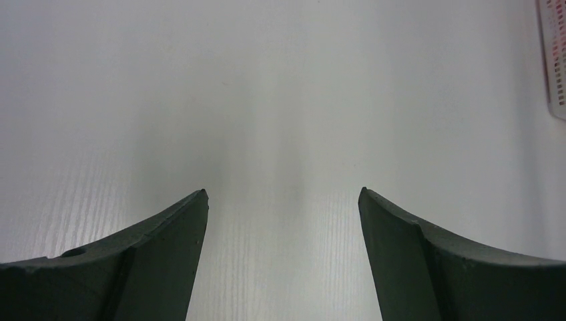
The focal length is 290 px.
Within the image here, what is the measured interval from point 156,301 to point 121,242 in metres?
0.023

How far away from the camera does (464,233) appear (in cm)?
37.1

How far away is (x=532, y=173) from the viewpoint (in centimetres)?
46.4

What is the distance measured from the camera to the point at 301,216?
10.67 inches

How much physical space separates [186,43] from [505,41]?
0.523m

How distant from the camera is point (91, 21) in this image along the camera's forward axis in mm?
216

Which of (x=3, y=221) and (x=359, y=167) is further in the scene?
(x=359, y=167)

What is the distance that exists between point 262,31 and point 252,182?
0.147 m

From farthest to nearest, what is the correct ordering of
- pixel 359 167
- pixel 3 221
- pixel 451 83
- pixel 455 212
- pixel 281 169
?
pixel 451 83
pixel 455 212
pixel 359 167
pixel 281 169
pixel 3 221

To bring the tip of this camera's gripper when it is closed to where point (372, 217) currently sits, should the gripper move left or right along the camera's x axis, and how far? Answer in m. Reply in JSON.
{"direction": "right", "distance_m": 0.039}

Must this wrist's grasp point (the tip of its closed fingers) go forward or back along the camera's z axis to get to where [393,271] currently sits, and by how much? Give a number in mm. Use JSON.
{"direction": "back", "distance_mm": 47}

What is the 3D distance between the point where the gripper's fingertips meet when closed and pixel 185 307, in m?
0.065

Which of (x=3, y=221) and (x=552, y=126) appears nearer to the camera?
(x=3, y=221)

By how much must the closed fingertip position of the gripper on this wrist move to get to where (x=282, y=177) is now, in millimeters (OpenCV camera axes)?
(-3, -4, 119)

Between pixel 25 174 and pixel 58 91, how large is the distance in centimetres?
6.0

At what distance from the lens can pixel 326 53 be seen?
31.0 centimetres

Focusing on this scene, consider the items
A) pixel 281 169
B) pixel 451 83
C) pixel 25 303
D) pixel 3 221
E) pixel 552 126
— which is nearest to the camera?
pixel 25 303

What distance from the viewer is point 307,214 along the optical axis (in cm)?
27.4

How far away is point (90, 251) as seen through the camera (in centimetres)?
7.4

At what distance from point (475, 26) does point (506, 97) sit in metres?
0.123

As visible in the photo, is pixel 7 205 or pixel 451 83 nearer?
pixel 7 205

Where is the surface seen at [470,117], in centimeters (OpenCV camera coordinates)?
(26.2, -6.4, 41.1)

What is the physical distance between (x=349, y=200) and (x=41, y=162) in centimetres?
25.5

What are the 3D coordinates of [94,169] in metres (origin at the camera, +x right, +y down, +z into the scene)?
(-0.138, 0.005, 0.204)

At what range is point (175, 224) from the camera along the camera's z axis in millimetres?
103

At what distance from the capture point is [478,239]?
1.255 feet

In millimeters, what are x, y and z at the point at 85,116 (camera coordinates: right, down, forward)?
(-146, -33, 206)
